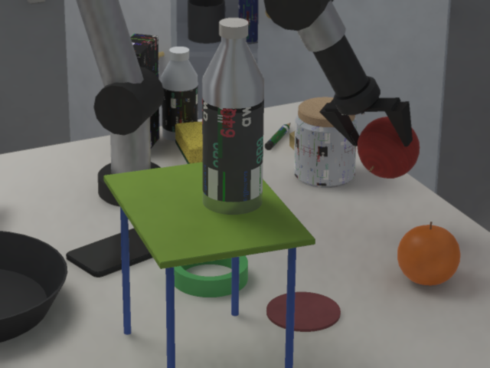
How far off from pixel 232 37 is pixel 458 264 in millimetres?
498

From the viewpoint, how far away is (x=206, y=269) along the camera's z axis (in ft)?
6.126

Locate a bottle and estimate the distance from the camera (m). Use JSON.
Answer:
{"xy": [233, 125], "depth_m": 1.519}

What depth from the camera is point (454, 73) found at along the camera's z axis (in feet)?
14.696

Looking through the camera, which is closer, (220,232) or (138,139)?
(220,232)

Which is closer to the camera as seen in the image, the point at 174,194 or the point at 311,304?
the point at 174,194

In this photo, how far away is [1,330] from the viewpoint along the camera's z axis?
167.8cm

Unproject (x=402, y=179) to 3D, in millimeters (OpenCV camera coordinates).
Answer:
(231, -7, 2125)

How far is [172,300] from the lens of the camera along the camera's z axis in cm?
150.7

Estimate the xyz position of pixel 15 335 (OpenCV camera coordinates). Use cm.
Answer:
(-27.0, 17.8, 170.6)

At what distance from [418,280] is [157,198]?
39.5 centimetres

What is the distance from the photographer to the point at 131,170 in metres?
2.023

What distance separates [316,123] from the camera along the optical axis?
205.2 cm

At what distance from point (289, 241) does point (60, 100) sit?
110.77 inches

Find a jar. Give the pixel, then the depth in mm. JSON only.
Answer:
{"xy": [321, 148], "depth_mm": 2062}

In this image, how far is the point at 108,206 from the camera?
6.663 ft

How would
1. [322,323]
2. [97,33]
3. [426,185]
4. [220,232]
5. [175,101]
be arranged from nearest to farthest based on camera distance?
[220,232]
[322,323]
[97,33]
[175,101]
[426,185]

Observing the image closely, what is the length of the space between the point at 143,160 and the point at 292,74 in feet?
4.217

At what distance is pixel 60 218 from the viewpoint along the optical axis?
6.551 ft
